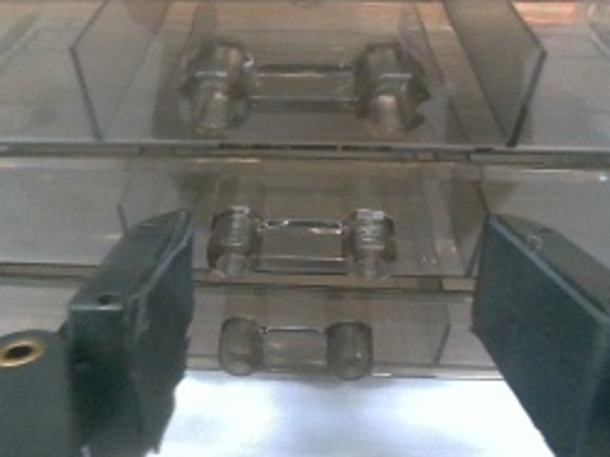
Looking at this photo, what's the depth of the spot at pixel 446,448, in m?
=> 0.128 meters
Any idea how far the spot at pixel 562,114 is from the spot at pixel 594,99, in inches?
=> 0.2 inches
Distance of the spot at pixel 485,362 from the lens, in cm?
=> 13.3 centimeters
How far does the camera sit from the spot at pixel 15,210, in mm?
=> 104 millimeters
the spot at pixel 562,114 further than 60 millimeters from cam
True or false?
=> true
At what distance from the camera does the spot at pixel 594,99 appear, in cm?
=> 8.7 centimeters
